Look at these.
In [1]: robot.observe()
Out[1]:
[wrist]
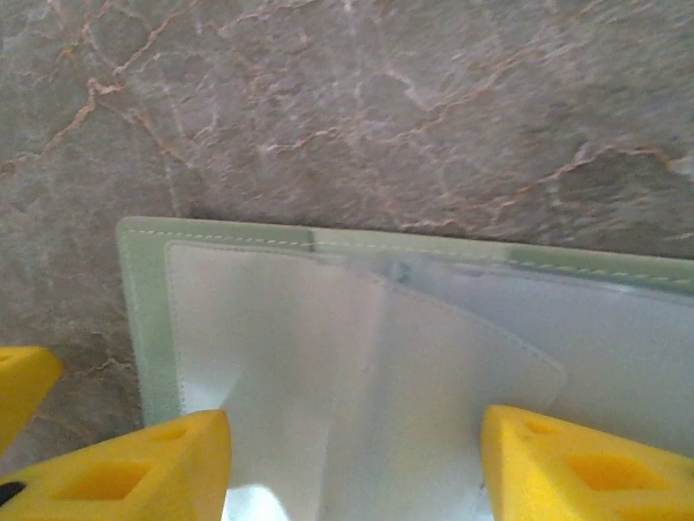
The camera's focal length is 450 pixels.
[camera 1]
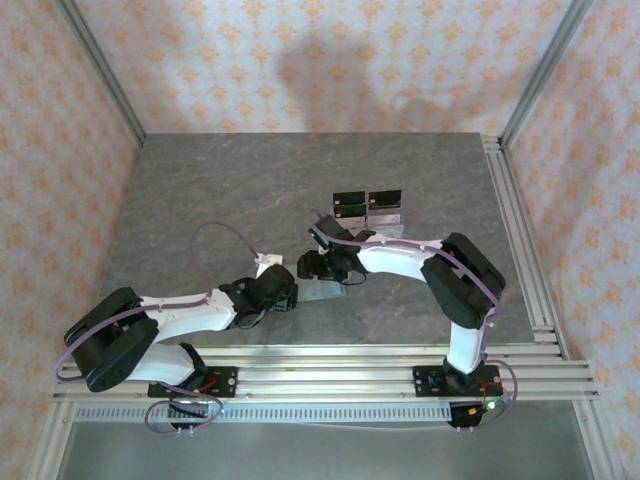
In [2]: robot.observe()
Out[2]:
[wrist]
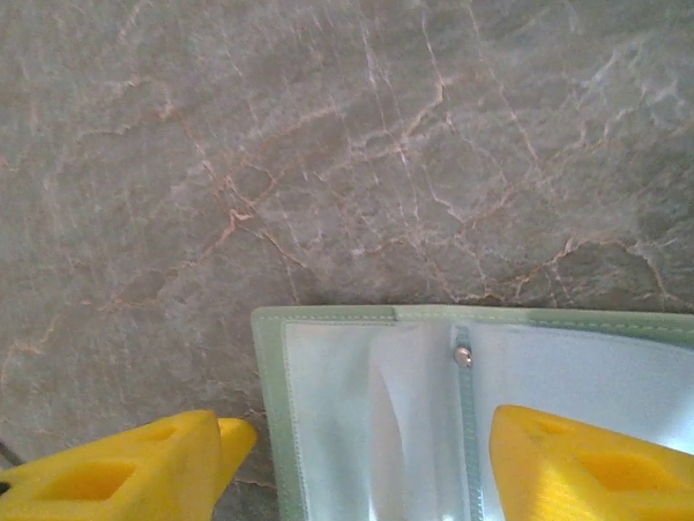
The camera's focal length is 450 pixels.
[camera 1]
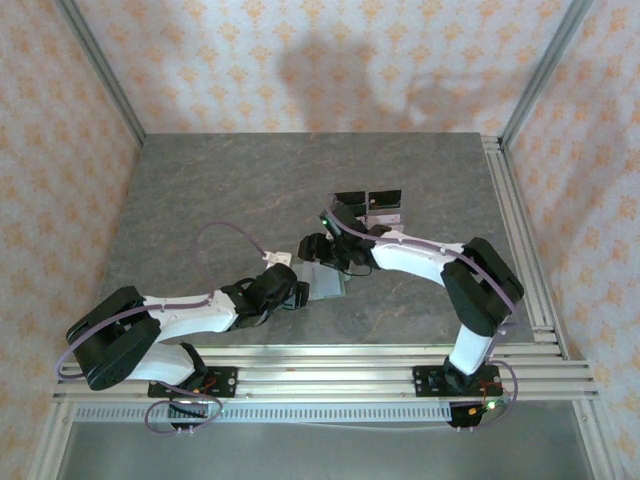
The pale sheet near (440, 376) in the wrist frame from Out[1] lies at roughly 97 mm from the camera.
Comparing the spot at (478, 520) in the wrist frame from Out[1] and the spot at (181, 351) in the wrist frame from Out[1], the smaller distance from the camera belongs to the spot at (478, 520) in the wrist frame from Out[1].
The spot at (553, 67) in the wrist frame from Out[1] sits 80 mm from the camera.
